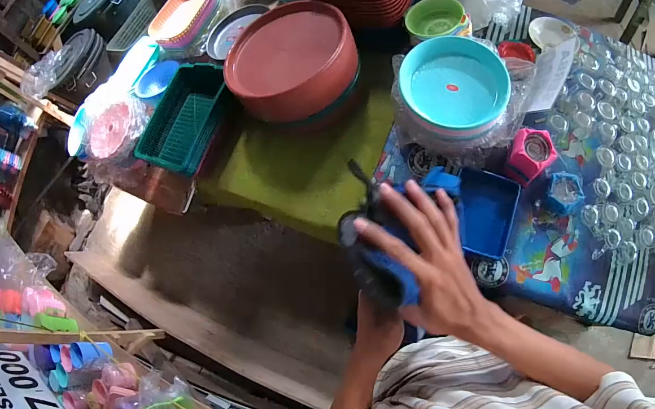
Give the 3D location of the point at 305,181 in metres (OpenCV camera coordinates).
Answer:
(-0.068, -0.071, 1.073)

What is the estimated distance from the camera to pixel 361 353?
40.2 centimetres

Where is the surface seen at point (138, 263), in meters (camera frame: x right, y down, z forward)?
(-1.176, 0.347, 1.896)

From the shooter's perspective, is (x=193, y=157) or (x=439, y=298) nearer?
(x=439, y=298)

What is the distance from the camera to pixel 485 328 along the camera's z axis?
1.089ft

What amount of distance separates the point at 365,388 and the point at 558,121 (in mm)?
900

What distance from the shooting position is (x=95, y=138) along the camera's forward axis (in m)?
1.158

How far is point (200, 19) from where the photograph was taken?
1244 mm

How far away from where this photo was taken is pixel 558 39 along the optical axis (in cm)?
101.9

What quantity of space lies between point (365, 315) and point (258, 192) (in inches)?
30.89

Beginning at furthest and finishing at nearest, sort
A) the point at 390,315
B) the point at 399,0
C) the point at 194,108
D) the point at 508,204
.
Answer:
the point at 194,108, the point at 399,0, the point at 508,204, the point at 390,315

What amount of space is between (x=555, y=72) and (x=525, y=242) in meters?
0.544

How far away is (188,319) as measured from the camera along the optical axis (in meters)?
1.630

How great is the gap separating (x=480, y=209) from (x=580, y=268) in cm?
36.2

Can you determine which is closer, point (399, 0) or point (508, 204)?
point (508, 204)

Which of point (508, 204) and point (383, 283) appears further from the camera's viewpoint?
point (508, 204)

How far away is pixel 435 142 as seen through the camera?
876 mm

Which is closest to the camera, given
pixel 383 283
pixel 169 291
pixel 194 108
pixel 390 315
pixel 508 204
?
pixel 383 283

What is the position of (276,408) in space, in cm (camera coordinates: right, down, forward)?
(-23.5, 81.9, 123.5)

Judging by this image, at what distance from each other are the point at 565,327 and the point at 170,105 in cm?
177.3

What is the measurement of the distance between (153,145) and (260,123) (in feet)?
1.391

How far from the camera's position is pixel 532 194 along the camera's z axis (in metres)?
0.885

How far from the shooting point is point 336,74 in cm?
92.8
